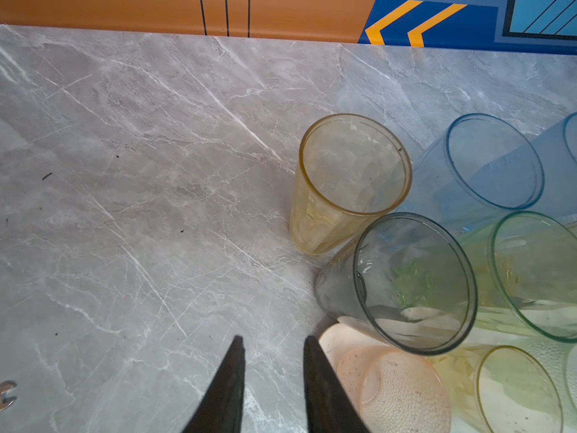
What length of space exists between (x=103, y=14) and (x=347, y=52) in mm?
394

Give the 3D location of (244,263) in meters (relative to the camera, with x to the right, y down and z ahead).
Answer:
(-0.053, 0.051, 0.282)

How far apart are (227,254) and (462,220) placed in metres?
0.234

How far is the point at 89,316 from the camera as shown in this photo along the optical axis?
240 mm

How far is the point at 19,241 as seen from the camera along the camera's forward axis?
248mm

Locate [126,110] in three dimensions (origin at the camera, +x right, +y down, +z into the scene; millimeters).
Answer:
(-221, -134, 316)

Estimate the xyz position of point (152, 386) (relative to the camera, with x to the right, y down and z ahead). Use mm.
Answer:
(-133, 155, 232)

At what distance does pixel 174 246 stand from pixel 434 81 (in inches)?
18.96

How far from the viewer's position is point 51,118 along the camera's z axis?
0.967ft

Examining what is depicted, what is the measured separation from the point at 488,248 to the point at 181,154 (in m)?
0.325

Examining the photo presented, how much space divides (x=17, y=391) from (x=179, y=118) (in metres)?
0.316

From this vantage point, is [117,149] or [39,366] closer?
[39,366]

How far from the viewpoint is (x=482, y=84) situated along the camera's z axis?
1.463 ft

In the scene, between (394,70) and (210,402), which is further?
(394,70)

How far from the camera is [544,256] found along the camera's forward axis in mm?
206

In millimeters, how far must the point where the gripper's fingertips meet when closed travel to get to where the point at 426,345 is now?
114

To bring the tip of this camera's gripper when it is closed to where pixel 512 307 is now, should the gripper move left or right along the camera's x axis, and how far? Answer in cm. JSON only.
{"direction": "right", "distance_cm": 15.0}

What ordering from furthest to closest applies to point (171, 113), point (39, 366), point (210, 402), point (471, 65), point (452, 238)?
point (471, 65) → point (171, 113) → point (39, 366) → point (452, 238) → point (210, 402)

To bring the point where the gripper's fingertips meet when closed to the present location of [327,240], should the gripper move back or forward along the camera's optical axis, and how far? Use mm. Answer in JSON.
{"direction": "forward", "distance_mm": 126}

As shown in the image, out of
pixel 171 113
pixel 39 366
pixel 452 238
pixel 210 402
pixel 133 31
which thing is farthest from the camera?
pixel 133 31

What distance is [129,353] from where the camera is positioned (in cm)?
23.7

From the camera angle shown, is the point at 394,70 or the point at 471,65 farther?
the point at 471,65

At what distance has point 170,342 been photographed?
0.806ft

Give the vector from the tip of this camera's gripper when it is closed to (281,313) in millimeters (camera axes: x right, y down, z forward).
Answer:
(-3, 52, 178)

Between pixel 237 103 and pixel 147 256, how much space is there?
229mm

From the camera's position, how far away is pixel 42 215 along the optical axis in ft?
0.851

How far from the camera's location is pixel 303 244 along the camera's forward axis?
0.264 meters
